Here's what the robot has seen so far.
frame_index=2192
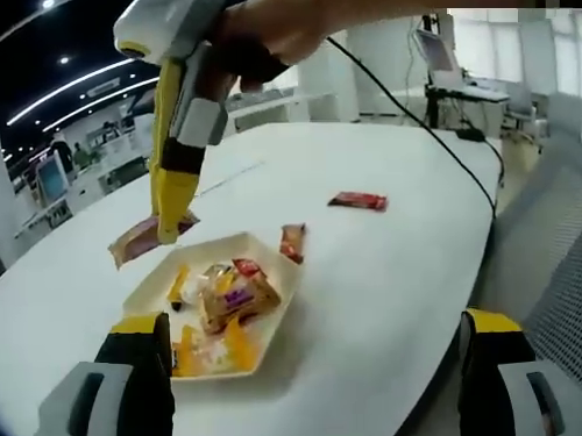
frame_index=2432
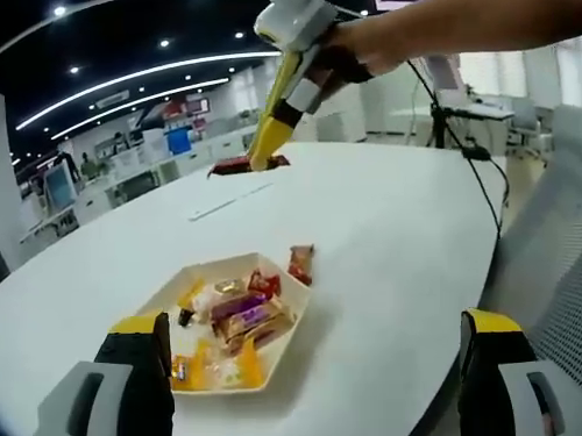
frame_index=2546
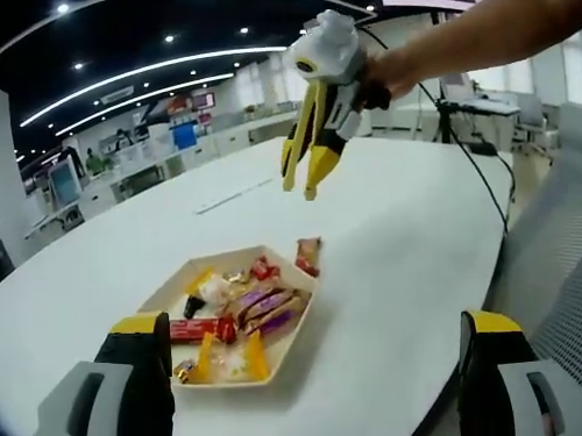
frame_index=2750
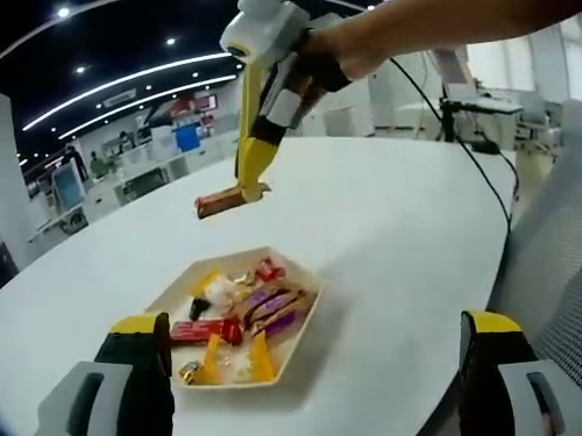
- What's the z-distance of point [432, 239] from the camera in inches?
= 12.0
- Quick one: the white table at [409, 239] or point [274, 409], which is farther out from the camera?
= white table at [409, 239]
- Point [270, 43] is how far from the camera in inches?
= 7.0
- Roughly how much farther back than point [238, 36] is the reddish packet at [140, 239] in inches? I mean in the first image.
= 1.7
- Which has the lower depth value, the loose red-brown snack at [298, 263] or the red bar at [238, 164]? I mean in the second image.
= red bar
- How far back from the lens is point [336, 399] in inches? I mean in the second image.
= 6.3
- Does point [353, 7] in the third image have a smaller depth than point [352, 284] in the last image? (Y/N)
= N
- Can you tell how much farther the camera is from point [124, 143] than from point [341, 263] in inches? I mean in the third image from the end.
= 182.1
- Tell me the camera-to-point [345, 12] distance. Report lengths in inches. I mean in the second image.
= 119.0
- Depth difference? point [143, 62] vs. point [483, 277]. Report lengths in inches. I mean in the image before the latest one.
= 134.1
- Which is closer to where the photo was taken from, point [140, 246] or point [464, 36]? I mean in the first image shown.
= point [140, 246]
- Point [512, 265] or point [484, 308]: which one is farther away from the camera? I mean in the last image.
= point [512, 265]
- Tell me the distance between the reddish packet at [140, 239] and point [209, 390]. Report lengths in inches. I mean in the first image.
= 5.6
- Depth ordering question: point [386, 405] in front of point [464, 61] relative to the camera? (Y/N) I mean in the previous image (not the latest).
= Y
